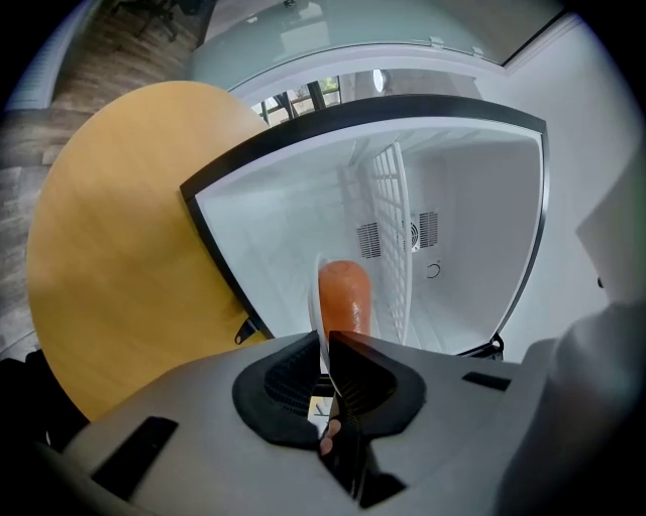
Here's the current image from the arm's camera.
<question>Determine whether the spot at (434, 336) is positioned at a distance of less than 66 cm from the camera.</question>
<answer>Yep.</answer>
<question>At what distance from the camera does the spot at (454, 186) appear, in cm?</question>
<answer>25.6 cm.</answer>
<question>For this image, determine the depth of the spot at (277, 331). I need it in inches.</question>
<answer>9.2 in.</answer>
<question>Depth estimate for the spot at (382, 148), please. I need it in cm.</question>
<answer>14.4 cm.</answer>
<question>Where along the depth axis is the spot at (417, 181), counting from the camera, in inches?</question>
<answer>11.0 in.</answer>
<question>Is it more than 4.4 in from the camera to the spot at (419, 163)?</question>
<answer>Yep.</answer>
